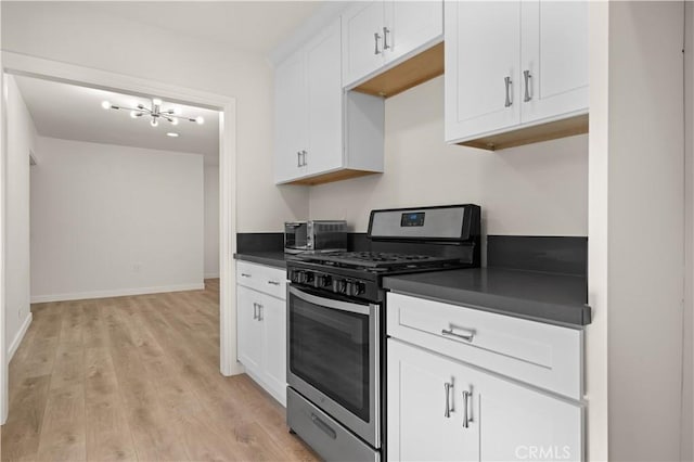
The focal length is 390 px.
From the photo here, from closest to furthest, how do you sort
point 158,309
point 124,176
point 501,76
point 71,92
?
point 501,76 < point 71,92 < point 158,309 < point 124,176

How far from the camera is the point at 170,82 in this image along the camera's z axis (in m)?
2.67

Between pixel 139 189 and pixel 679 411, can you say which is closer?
pixel 679 411

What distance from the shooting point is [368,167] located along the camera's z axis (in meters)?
2.44

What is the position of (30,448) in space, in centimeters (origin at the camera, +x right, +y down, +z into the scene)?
(-158, 109, 195)

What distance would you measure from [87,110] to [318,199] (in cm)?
329

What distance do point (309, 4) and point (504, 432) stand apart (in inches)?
94.5

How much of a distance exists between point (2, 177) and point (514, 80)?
2.65m

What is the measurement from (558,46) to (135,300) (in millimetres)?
6365

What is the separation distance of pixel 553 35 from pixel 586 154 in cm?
47

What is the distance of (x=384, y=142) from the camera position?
2.47 m

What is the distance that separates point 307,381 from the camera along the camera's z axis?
6.24 feet

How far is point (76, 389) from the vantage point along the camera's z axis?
265cm

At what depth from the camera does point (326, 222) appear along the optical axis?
8.79 feet

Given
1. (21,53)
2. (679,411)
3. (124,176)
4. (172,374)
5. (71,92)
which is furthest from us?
(124,176)

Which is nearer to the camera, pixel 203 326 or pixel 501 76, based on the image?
pixel 501 76

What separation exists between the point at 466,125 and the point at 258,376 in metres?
2.01

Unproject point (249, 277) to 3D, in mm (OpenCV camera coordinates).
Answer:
(-665, 316, 2676)

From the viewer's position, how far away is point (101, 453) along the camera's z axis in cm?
190

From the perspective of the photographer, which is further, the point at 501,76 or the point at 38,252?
the point at 38,252

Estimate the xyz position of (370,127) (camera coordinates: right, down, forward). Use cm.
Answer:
(15, -64, 243)

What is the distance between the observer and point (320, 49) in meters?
2.49

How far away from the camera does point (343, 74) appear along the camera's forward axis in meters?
2.29
